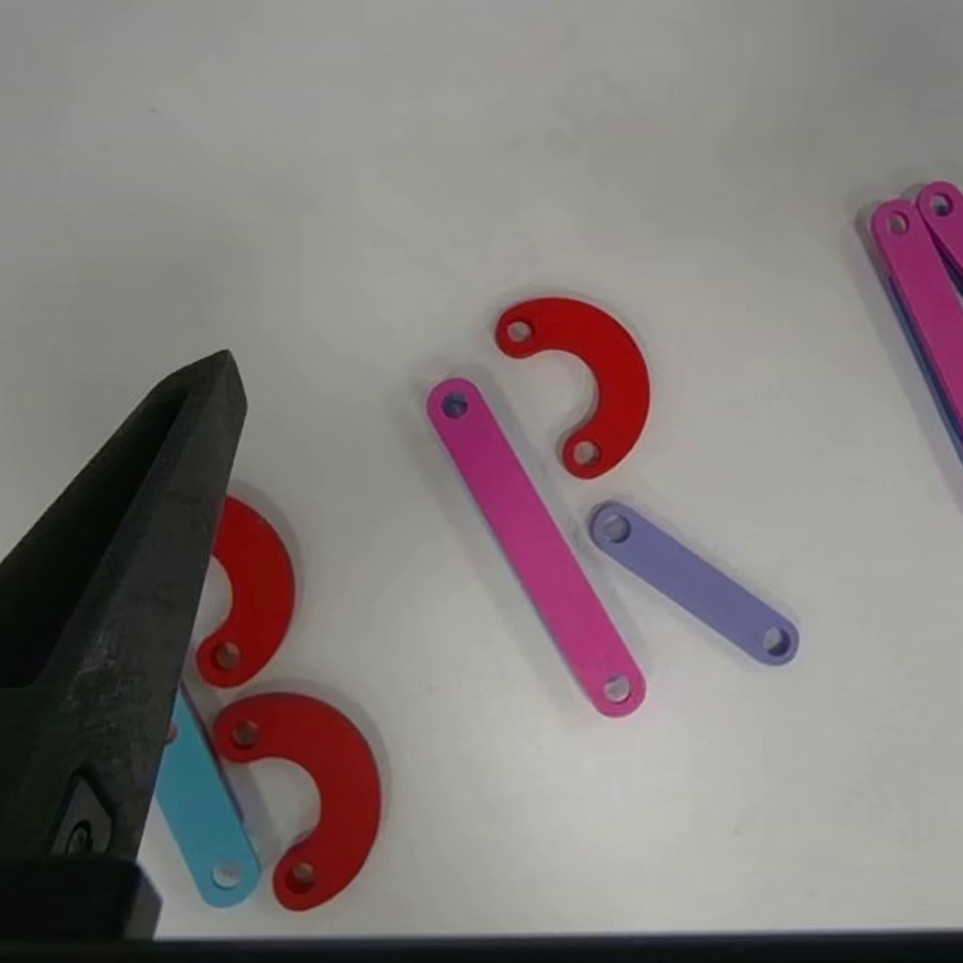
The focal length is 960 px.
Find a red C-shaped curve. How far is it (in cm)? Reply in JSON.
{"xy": [544, 322], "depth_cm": 35.1}
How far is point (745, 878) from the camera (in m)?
0.337
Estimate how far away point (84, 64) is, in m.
0.349
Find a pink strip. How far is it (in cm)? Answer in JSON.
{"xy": [584, 632], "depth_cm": 33.0}
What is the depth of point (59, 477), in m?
0.328
